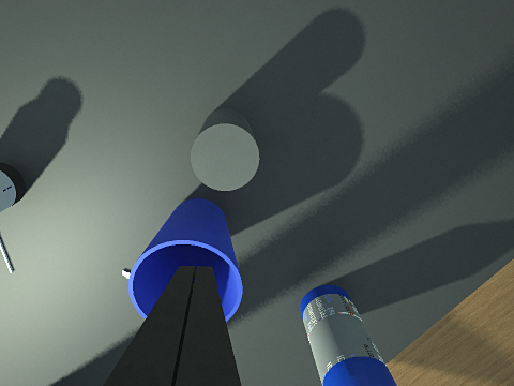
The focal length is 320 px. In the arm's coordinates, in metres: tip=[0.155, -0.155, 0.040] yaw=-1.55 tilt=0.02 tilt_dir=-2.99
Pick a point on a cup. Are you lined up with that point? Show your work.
Cup: pixel (163, 263)
Where the gripper would land: (211, 178)
Offset right in the picture ≈ -0.043 m
Offset up in the picture ≈ -0.091 m
Picture right, in the arm's axes = (cos(yaw), sin(yaw)) = (cos(-1.55), sin(-1.55)) = (0.021, -1.000)
Picture up, in the arm's axes = (-sin(yaw), cos(yaw)) = (1.000, 0.021)
Move = offset right · picture right + offset up · picture up = -0.043 · (0.021, -1.000) + (-0.091) · (1.000, 0.021) = (-0.092, 0.041) m
New position = tip + move = (0.155, -0.155) + (-0.092, 0.041) = (0.063, -0.114) m
Length of the move = √((-0.092)² + 0.041²) = 0.101 m
Lined up (within 0.02 m)? 0.101 ≥ 0.02, so no
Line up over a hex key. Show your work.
Hex key: pixel (1, 248)
Where the gripper would land: (211, 178)
Offset right in the picture ≈ -0.216 m
Offset up in the picture ≈ -0.110 m
Picture right, in the arm's axes = (cos(yaw), sin(yaw)) = (cos(-1.55), sin(-1.55)) = (0.021, -1.000)
Picture up, in the arm's axes = (-sin(yaw), cos(yaw)) = (1.000, 0.021)
Move = offset right · picture right + offset up · picture up = -0.216 · (0.021, -1.000) + (-0.110) · (1.000, 0.021) = (-0.115, 0.214) m
New position = tip + move = (0.155, -0.155) + (-0.115, 0.214) = (0.040, 0.059) m
Length of the move = √((-0.115)² + 0.214²) = 0.243 m
Lined up before the move (within 0.02 m)? 0.243 ≥ 0.02, so no
